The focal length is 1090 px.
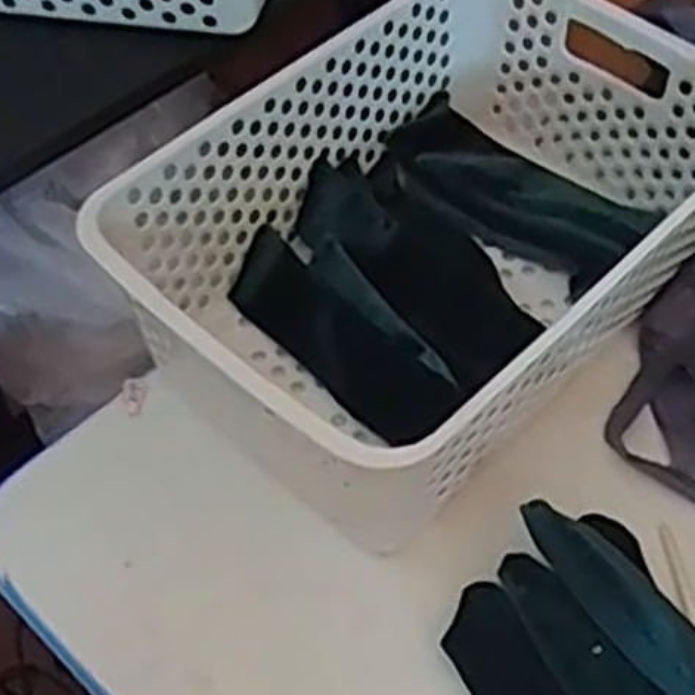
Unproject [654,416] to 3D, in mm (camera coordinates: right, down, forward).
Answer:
(157, 35, 556)

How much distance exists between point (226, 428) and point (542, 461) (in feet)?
0.52

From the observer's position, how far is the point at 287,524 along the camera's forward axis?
1.738 ft

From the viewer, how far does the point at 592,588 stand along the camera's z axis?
465 millimetres

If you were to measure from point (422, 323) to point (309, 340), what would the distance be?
72mm

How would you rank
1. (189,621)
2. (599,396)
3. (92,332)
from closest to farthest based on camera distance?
(189,621) < (599,396) < (92,332)

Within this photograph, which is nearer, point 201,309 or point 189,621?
point 189,621

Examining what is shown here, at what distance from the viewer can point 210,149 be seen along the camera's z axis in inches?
21.55

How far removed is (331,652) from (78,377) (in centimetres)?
25.4

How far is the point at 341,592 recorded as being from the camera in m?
0.51

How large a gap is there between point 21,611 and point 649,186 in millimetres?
415

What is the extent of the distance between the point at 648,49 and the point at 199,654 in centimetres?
39.3

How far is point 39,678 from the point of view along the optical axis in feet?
3.50

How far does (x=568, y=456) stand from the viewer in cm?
54.0

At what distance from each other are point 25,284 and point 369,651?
28.0 cm

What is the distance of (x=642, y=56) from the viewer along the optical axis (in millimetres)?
608

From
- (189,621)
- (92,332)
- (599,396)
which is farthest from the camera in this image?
(92,332)

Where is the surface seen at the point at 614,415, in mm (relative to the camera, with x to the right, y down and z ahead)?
(136, 34, 556)

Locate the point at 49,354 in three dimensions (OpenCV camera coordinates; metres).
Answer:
(-0.174, 0.004, 0.642)

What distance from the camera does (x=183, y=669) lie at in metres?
0.49

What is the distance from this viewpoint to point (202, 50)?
1.997 feet
